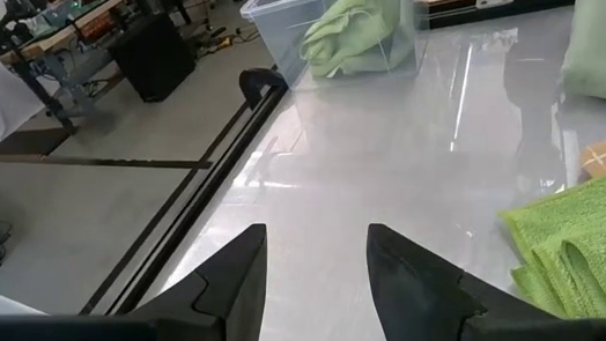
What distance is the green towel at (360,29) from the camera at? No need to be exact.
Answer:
53 centimeters, roughly.
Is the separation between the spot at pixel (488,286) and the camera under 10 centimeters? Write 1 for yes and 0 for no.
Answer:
1
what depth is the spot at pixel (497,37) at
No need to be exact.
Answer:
It's 54 centimeters away.
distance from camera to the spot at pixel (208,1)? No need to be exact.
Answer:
504 centimeters.
